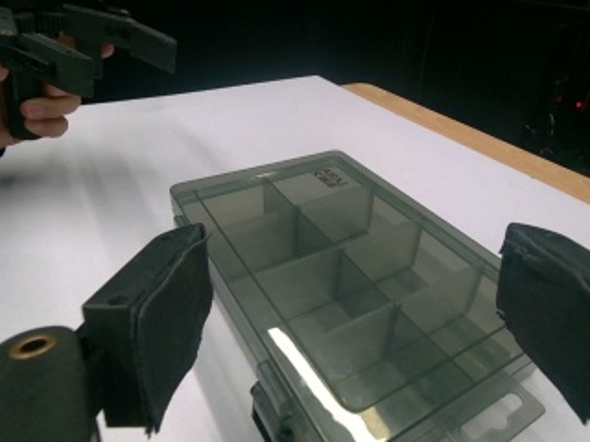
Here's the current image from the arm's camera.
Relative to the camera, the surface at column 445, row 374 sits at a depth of 6.0 inches.
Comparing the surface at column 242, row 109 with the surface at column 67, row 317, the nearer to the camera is the surface at column 67, row 317.
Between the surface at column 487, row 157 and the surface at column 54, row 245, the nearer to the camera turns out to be the surface at column 54, row 245.
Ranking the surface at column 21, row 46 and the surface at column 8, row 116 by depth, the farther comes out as the surface at column 8, row 116.
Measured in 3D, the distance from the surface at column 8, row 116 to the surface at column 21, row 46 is 3.6 inches.
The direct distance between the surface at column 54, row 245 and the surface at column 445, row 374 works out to 10.5 inches.
